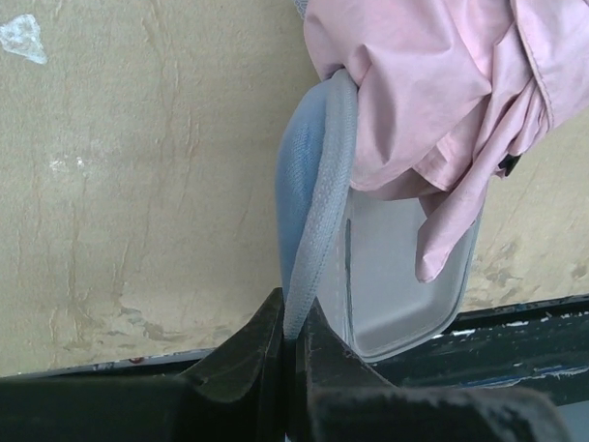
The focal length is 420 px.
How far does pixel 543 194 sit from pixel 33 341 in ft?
1.03

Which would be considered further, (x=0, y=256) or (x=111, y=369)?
(x=111, y=369)

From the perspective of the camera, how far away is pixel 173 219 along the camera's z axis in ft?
0.71

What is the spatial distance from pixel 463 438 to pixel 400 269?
0.21 metres

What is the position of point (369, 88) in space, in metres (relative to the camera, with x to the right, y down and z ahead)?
(0.019, -0.033, 0.105)

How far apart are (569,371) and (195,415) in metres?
0.41

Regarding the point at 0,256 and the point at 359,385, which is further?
the point at 0,256

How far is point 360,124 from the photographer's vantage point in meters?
0.11

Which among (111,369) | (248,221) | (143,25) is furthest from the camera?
(111,369)

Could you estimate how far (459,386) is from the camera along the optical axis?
0.33 meters

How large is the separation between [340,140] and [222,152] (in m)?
0.12

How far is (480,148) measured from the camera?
121 mm

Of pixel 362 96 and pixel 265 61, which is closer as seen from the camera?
pixel 362 96

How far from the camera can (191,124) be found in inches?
7.66

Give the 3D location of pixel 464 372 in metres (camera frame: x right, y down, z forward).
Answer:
(0.135, 0.120, 0.321)

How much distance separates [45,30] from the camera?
167mm

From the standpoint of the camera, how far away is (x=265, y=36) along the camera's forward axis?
181 mm

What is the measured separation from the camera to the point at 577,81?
0.11 m

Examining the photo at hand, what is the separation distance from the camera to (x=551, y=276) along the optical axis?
0.29 meters

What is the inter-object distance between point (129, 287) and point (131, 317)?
0.02 meters

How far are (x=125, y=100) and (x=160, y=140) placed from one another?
0.02 m

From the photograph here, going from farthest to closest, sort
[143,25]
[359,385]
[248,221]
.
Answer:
[248,221]
[143,25]
[359,385]

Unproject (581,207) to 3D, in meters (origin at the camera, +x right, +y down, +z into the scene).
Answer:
(0.189, -0.009, 0.263)
